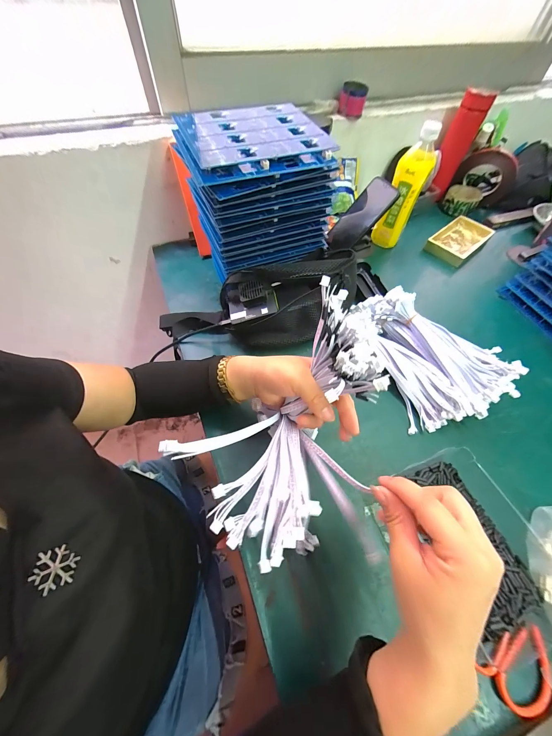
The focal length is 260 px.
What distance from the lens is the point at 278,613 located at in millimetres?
285

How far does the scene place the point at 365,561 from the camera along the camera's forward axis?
1.022 feet

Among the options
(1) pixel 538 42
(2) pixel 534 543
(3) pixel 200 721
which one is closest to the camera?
(2) pixel 534 543

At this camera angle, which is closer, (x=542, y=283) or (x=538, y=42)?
(x=542, y=283)

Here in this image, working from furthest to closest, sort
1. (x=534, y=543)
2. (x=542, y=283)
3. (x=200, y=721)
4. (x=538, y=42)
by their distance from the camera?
1. (x=538, y=42)
2. (x=542, y=283)
3. (x=200, y=721)
4. (x=534, y=543)

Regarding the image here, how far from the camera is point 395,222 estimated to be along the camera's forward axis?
58.5cm

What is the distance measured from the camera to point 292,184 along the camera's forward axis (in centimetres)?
35.8

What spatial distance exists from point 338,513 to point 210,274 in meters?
0.49

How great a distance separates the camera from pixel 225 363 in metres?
0.33

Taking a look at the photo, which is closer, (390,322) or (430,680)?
(430,680)

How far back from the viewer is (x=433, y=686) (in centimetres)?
16.6

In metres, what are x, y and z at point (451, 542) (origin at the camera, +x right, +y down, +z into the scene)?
(0.118, 0.117, 0.178)

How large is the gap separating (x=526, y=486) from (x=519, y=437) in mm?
76

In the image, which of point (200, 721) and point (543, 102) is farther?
point (543, 102)

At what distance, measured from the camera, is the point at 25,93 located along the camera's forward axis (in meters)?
0.80

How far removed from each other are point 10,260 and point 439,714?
843mm

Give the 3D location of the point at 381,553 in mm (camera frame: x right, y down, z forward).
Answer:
(125, 220, 314)

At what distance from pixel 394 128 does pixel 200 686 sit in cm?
106.7

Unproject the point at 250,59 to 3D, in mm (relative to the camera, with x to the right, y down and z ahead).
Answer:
(-46, -560, 480)

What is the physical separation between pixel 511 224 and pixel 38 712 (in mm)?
1132

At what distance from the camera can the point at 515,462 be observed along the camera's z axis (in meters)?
0.38

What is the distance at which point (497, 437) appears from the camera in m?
0.40

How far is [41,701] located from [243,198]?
0.45 metres
